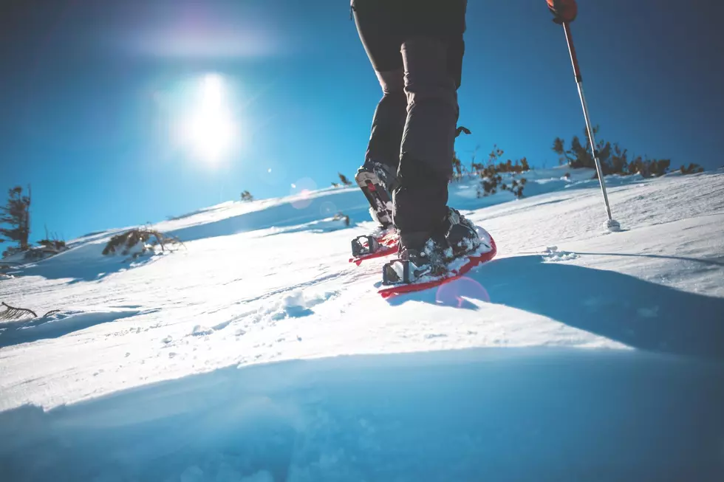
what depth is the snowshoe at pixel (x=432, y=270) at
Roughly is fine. 1.31 m
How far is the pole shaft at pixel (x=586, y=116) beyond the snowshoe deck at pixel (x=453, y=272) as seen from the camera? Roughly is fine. 0.55 m
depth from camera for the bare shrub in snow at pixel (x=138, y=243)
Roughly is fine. 4.23 m
